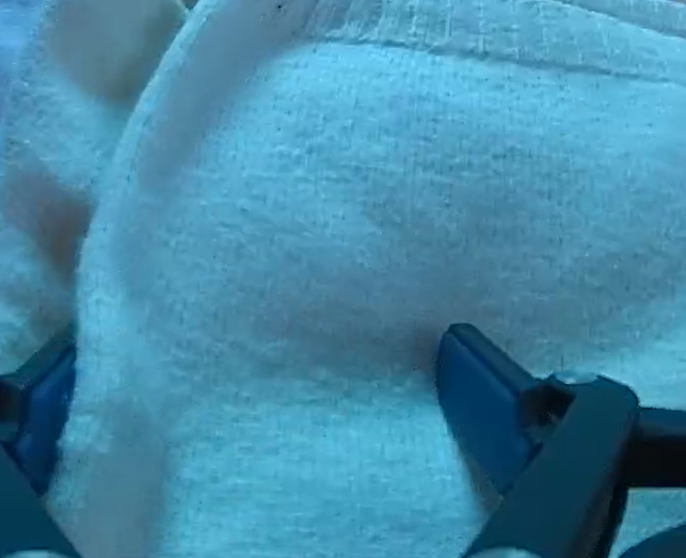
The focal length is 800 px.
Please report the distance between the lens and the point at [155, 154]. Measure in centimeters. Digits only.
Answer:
16.8
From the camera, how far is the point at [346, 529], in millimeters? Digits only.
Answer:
129
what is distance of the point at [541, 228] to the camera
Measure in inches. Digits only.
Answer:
7.0
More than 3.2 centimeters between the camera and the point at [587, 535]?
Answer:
yes
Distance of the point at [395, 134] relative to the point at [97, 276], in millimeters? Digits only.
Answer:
83
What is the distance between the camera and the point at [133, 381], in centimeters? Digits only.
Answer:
13.3
